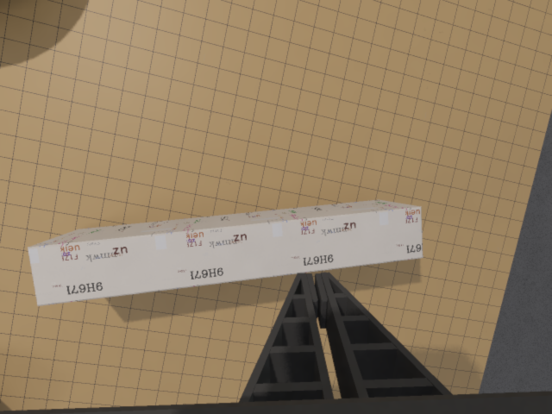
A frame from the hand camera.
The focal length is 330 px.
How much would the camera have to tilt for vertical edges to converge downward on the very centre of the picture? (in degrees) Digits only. 10
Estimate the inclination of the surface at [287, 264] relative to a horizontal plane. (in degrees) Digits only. 0
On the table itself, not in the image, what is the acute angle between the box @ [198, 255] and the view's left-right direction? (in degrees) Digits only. 5
